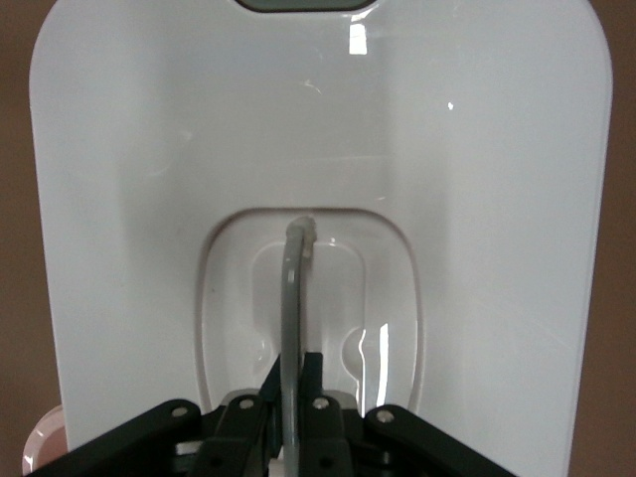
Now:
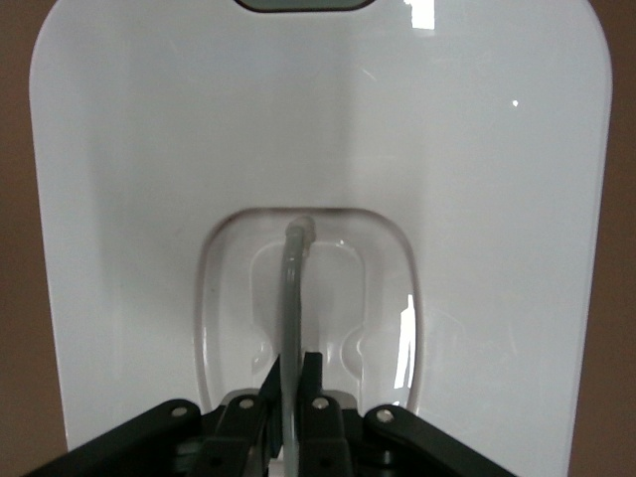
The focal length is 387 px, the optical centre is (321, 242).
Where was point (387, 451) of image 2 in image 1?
on the gripper
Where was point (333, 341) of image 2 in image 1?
moved
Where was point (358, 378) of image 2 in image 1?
moved
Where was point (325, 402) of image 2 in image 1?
on the gripper
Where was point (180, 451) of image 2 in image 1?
on the gripper
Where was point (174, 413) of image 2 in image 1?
on the gripper
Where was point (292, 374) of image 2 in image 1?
on the gripper
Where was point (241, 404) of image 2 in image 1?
on the gripper
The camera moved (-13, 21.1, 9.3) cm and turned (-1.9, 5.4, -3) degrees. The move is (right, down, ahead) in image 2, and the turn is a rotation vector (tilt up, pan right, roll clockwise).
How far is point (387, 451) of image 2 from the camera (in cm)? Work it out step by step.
Match in image 1: it moves with the camera, so can't triangulate
Depth ≈ 10.5 cm
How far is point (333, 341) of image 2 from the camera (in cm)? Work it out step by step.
Match in image 1: it moved, so can't triangulate
Depth ≈ 18.0 cm
